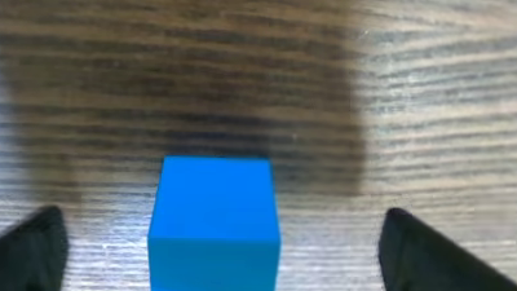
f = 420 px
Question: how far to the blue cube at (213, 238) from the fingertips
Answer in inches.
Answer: 0.8 in.

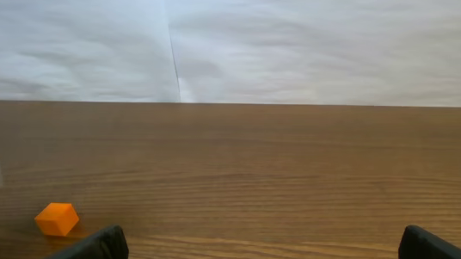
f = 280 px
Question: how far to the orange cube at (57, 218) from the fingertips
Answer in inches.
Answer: 12.5 in.

